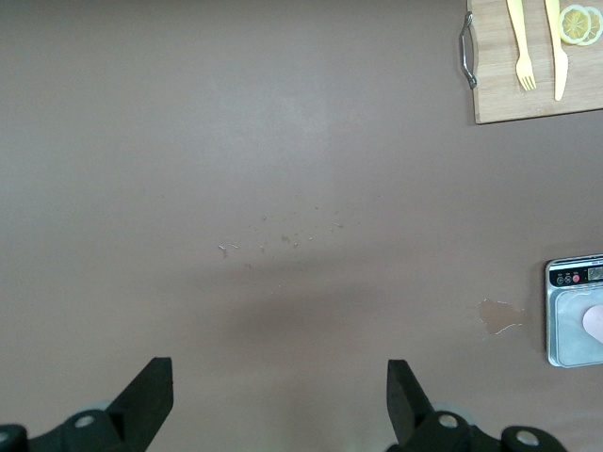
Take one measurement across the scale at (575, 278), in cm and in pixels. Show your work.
Real size: about 20.2 cm
Opposite edges: (574, 257), (574, 366)
Apparent size = 366 - 257 = 109 px
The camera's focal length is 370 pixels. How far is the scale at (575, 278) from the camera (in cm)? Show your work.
Distance from the camera = focal length * real size / apparent size = 370 * 20.2 / 109 = 68.6 cm
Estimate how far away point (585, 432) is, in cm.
71.4
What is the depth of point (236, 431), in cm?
68.0
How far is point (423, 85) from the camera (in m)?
0.604
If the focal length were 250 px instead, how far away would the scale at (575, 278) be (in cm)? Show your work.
Distance from the camera = focal length * real size / apparent size = 250 * 20.2 / 109 = 46.3 cm
